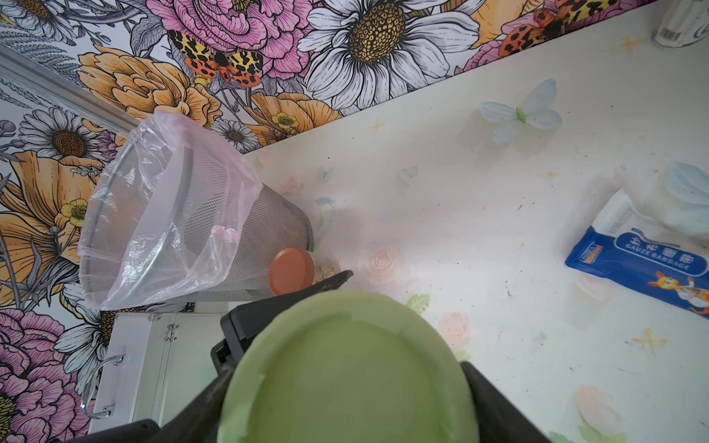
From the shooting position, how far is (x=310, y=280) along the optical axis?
15.37 inches

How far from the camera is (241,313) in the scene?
0.161 metres

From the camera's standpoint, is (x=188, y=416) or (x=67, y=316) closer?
(x=188, y=416)

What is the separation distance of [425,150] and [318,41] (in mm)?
259

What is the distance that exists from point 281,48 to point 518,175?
1.452 feet

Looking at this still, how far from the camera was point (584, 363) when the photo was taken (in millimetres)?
293

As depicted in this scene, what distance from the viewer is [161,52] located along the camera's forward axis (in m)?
0.455

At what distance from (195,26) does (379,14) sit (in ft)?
0.992

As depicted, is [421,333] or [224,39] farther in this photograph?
[224,39]

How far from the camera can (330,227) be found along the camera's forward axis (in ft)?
1.704

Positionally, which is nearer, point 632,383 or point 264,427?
point 264,427

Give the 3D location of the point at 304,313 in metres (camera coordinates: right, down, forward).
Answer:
(-0.014, 0.024, 0.077)

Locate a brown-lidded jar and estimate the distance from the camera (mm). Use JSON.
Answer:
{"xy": [292, 270], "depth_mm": 397}

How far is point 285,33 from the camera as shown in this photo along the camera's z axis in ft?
1.372

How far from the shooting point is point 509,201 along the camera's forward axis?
373mm

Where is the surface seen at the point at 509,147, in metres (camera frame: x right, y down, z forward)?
(0.255, -0.124, 0.392)

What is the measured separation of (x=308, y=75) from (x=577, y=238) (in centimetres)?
50.8

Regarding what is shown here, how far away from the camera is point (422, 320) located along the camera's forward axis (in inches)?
3.17
